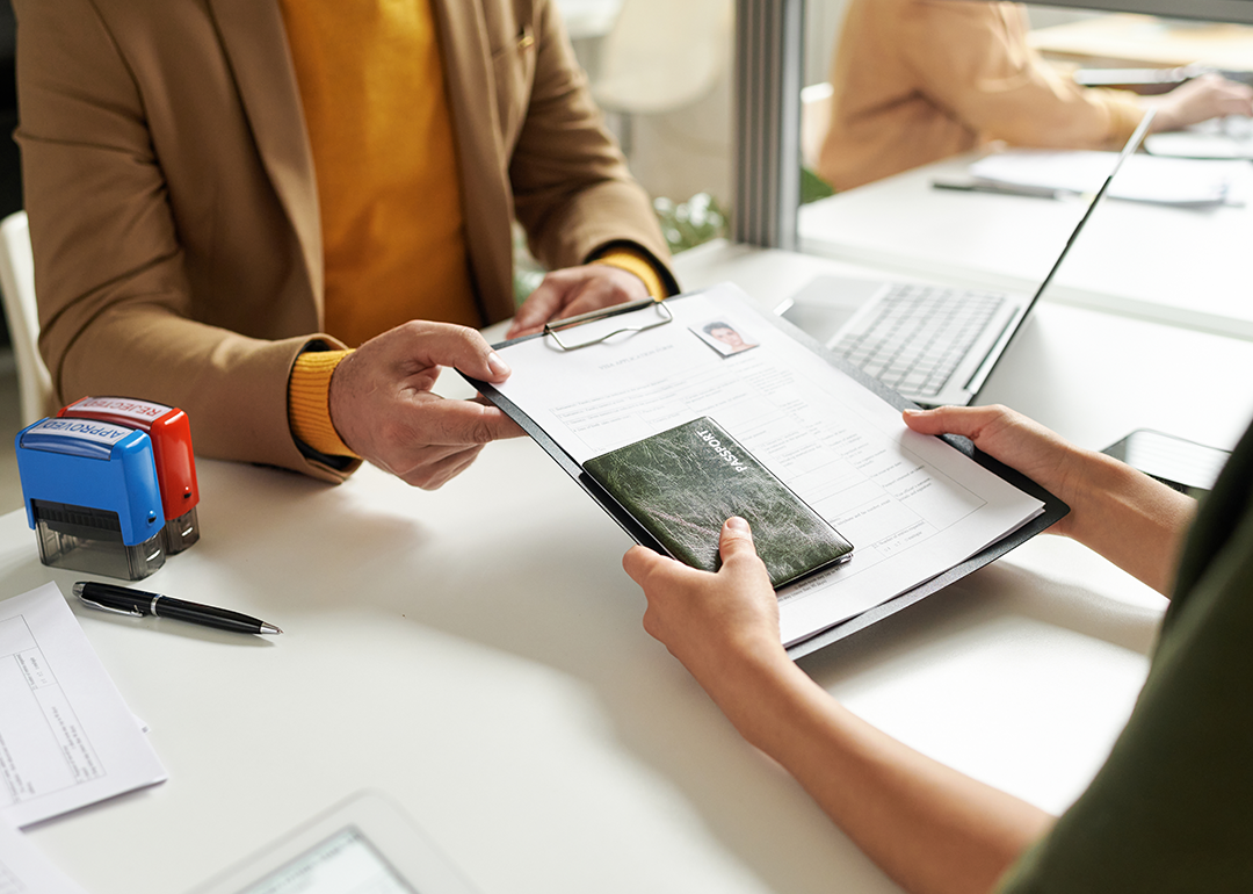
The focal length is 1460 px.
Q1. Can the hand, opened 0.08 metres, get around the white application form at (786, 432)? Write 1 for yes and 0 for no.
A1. 0

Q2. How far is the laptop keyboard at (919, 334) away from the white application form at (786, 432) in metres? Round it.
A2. 0.31

